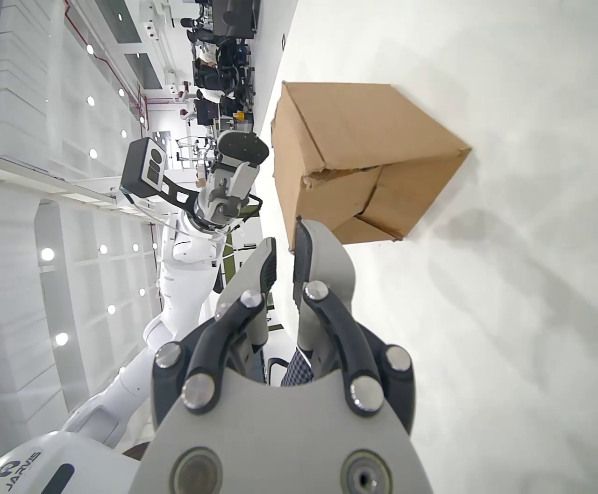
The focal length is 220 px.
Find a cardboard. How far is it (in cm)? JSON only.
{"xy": [362, 162], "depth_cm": 10.4}
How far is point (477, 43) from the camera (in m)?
0.09
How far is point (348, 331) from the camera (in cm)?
6.9
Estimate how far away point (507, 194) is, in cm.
9.3
